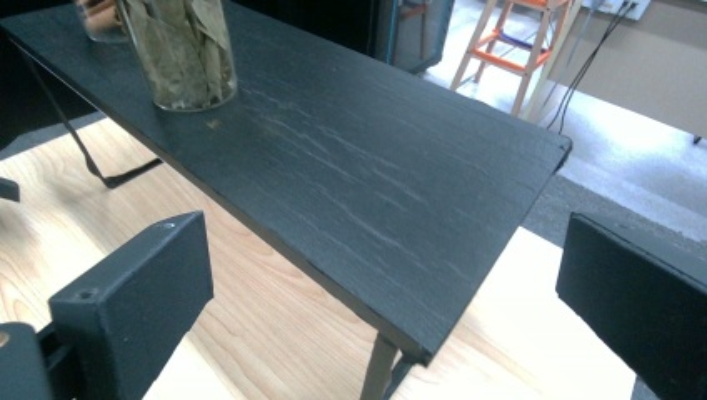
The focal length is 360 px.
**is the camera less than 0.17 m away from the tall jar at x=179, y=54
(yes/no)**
no

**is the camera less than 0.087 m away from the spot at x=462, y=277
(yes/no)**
no

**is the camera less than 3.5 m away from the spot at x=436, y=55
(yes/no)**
yes

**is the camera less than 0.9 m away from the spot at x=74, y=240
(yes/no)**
yes

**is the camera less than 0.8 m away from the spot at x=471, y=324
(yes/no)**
yes

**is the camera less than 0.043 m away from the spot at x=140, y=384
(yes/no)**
no

